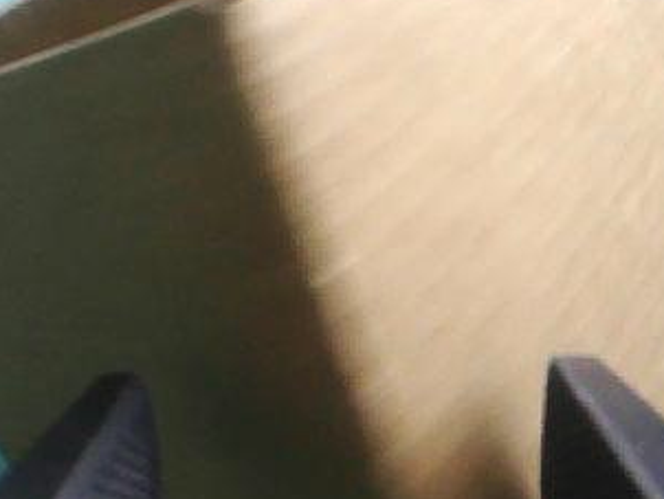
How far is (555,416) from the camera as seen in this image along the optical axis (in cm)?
11.2

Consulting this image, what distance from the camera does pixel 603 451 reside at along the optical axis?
0.320 feet

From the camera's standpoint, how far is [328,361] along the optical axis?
112 mm

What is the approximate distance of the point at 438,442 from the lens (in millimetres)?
120

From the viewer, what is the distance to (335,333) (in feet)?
0.361

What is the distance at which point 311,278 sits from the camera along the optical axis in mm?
108

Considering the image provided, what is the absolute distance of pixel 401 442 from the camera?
0.114m

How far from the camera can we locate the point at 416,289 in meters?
0.118

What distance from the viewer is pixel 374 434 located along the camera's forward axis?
113 millimetres
